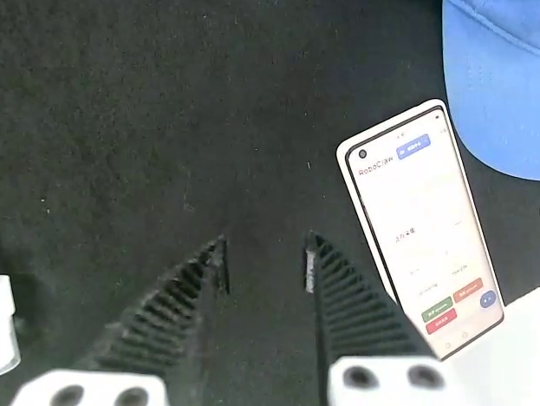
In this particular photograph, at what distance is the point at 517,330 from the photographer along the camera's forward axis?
11.16 inches

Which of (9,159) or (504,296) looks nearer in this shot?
(9,159)

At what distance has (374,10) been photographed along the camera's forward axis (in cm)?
22.4

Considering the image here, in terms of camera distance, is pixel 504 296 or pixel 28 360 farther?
pixel 504 296

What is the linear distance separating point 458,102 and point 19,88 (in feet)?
0.80

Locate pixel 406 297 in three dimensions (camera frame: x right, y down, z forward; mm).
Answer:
(87, 61, 253)

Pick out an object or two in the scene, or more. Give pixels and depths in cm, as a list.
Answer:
- blue cap (502, 74): 23.7 cm
- phone (424, 255): 25.3 cm

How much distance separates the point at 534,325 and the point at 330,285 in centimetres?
26.0

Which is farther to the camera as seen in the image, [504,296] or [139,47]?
[504,296]

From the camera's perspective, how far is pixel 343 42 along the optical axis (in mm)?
222

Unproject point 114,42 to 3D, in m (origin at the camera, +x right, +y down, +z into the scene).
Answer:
(-0.076, -0.078, 0.191)

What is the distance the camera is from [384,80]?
23.2cm

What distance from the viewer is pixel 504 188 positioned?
266 mm

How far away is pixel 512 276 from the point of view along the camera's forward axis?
0.28 meters

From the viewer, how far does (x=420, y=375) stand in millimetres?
78

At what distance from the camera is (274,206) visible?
224mm

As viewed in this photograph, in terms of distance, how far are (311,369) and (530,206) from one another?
18.6cm

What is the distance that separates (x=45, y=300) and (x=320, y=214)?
0.500ft
